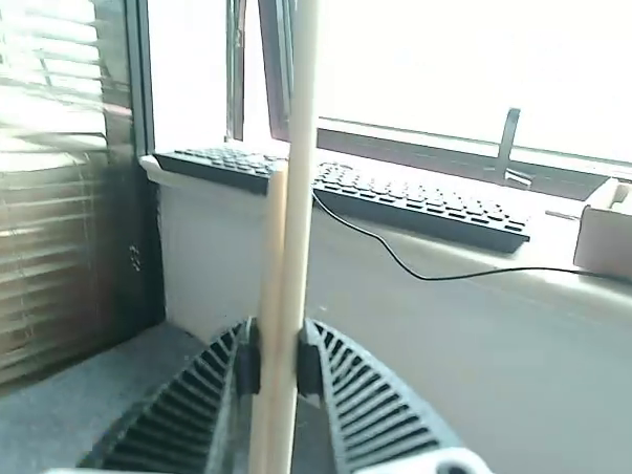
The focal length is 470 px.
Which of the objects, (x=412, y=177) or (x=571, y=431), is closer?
(x=571, y=431)

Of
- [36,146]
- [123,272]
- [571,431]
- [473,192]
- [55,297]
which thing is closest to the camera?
[571,431]

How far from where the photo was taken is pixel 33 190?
1.899 feet

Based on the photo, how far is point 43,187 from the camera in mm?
587

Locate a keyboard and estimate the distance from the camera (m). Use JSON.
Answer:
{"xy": [394, 196], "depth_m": 0.474}

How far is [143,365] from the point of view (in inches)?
25.03

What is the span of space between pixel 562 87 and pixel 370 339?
38.9cm

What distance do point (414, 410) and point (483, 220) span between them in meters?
0.361

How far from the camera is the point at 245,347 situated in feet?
0.369

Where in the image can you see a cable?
[426, 278]

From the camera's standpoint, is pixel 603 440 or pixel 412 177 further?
pixel 412 177

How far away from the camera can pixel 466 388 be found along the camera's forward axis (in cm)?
47.0

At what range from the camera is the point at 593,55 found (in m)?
0.546

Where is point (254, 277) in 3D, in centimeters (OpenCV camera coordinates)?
(-8.3, 5.4, 63.2)

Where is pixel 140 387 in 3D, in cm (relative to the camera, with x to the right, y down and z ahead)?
(-21.9, 18.8, 59.7)

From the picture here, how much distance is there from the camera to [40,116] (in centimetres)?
55.9

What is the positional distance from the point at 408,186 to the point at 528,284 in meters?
0.168

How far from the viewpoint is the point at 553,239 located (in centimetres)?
45.1

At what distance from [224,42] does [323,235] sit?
370 millimetres

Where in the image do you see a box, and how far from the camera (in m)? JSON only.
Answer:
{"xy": [614, 228], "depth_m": 0.368}
